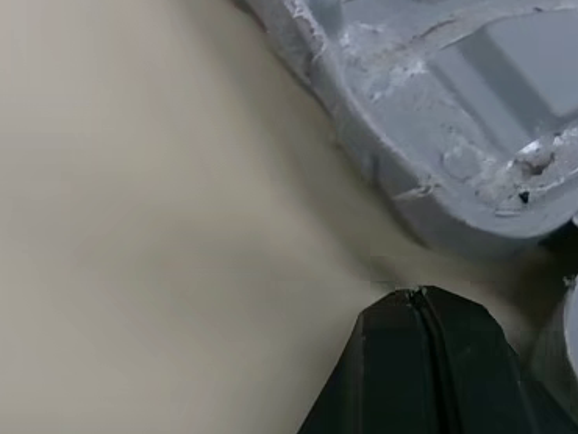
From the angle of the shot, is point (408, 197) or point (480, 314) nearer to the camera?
point (480, 314)

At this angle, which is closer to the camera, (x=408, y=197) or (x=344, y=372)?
(x=344, y=372)

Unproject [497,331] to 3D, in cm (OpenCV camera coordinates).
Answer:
(2.6, 1.4, 7.3)

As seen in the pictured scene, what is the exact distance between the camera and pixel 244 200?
0.374 feet

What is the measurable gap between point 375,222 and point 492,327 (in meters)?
0.041

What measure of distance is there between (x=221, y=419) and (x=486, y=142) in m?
0.070

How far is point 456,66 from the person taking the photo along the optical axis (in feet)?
0.410

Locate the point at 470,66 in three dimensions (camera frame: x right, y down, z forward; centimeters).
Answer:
(3.7, -3.1, 12.5)

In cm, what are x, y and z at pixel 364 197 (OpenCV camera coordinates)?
(1.4, -0.4, 11.4)

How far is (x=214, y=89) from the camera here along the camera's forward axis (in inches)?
4.90

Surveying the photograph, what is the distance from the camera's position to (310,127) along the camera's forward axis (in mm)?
121

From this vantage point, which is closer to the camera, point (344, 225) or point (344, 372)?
point (344, 372)

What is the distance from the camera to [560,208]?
0.308 feet

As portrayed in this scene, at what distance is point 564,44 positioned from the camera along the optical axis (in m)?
0.128

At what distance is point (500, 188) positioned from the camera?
111 mm

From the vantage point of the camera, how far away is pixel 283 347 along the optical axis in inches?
3.99

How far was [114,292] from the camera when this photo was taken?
106mm

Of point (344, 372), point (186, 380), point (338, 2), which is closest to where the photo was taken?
point (344, 372)

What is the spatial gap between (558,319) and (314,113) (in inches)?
2.41

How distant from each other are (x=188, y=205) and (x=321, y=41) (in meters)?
0.037

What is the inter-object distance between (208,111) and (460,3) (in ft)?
0.196

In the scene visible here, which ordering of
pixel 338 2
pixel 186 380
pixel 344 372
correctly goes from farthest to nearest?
1. pixel 338 2
2. pixel 186 380
3. pixel 344 372

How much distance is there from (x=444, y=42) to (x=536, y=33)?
21 millimetres
